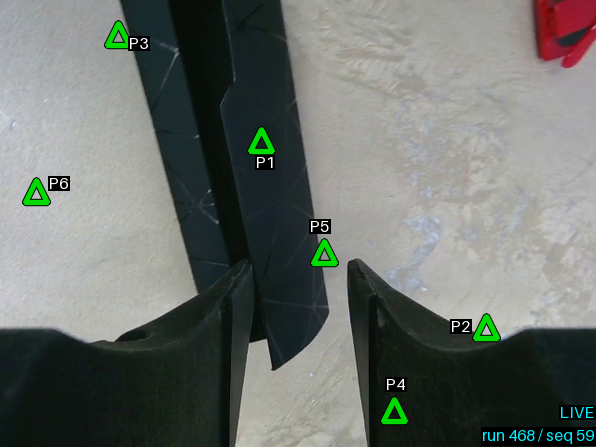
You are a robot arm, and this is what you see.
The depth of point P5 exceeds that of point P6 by 5.6 centimetres.
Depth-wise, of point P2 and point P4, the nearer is point P4.
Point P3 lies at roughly 16.1 centimetres from the camera.
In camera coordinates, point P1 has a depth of 15.8 centimetres.
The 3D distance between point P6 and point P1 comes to 10.5 centimetres.
